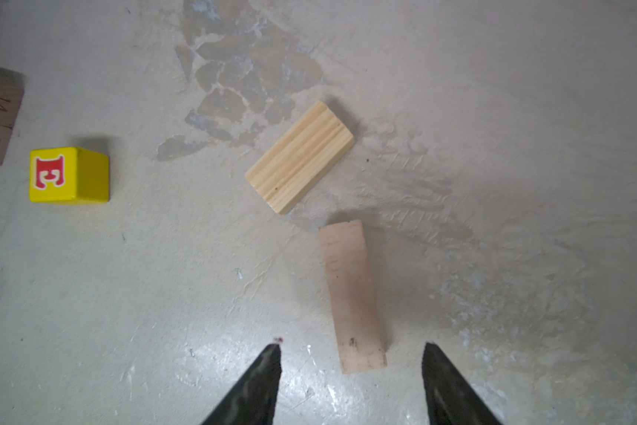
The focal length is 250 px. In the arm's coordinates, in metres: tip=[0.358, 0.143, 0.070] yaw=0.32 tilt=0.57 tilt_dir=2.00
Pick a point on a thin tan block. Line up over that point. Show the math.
Thin tan block: pixel (353, 297)
Where the gripper would land: (354, 327)
Error right in the image ≈ -0.001 m
Error up in the image ≈ 0.015 m
Image right, in the arm's axes = (cos(yaw), sin(yaw)) = (cos(0.32), sin(0.32)) = (0.949, 0.315)
Image up, in the arm's axes = (-sin(yaw), cos(yaw)) = (-0.315, 0.949)
Move = error right * image right + error up * image up = -0.001 * (0.949, 0.315) + 0.015 * (-0.315, 0.949) = (-0.006, 0.014) m
Goal = tip + move = (0.358, 0.143) + (-0.006, 0.014) = (0.352, 0.157) m
Distance to move = sqrt((-0.006)^2 + 0.014^2) = 0.015 m
Lined up to begin with (within 0.02 m)? 0.015 < 0.02, so yes
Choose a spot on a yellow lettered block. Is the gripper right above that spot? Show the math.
Yellow lettered block: pixel (67, 176)
Where the gripper would land: (354, 327)
Error right in the image ≈ -0.162 m
Error up in the image ≈ 0.078 m
Image right, in the arm's axes = (cos(yaw), sin(yaw)) = (cos(0.32), sin(0.32)) = (0.949, 0.315)
Image up, in the arm's axes = (-sin(yaw), cos(yaw)) = (-0.315, 0.949)
Move = error right * image right + error up * image up = -0.162 * (0.949, 0.315) + 0.078 * (-0.315, 0.949) = (-0.178, 0.023) m
Goal = tip + move = (0.358, 0.143) + (-0.178, 0.023) = (0.180, 0.166) m
Distance to move = sqrt((-0.178)^2 + 0.023^2) = 0.179 m
Lined up (within 0.02 m)? 0.179 >= 0.02, so no
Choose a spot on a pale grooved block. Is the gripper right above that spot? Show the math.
Pale grooved block: pixel (300, 156)
Where the gripper would land: (354, 327)
Error right in the image ≈ -0.030 m
Error up in the image ≈ 0.088 m
Image right, in the arm's axes = (cos(yaw), sin(yaw)) = (cos(0.32), sin(0.32)) = (0.949, 0.315)
Image up, in the arm's axes = (-sin(yaw), cos(yaw)) = (-0.315, 0.949)
Move = error right * image right + error up * image up = -0.030 * (0.949, 0.315) + 0.088 * (-0.315, 0.949) = (-0.056, 0.074) m
Goal = tip + move = (0.358, 0.143) + (-0.056, 0.074) = (0.302, 0.217) m
Distance to move = sqrt((-0.056)^2 + 0.074^2) = 0.093 m
Lined up (within 0.02 m)? 0.093 >= 0.02, so no
